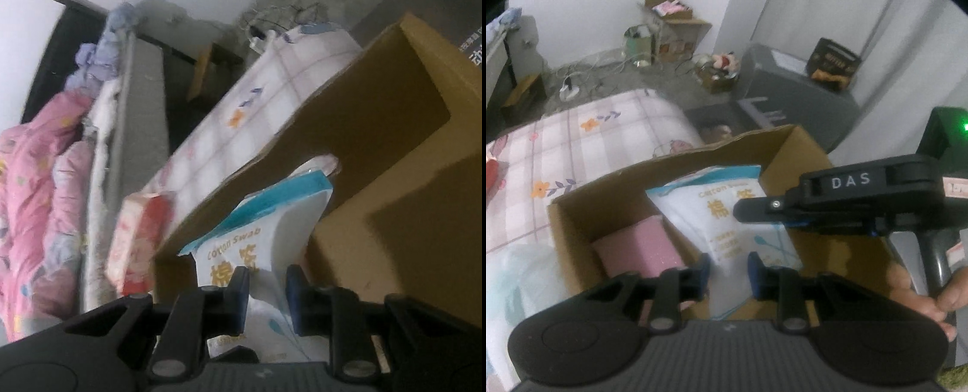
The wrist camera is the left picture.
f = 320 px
How far is pixel (319, 237) from where the picture was taken? -> 25.7cm
Quick one: depth of the box at (454, 176)? -> 17.7cm
Estimate the camera's range to the red-and-white packet at (138, 237). -> 50.3cm
What is the depth value of pixel (409, 313)? -> 7.4cm
Using depth, how far is the red-and-white packet at (138, 237) from the box at (454, 176)? -> 45.4cm
Of the two, pixel (447, 253) and the cotton swab bag at (259, 233), which is closest to the camera? -> the cotton swab bag at (259, 233)
